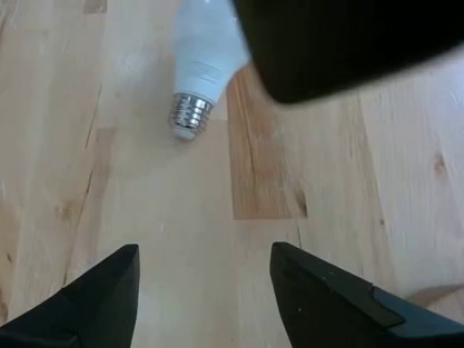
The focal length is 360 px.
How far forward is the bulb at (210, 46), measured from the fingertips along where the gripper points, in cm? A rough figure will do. 14 centimeters
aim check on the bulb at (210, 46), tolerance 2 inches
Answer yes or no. No
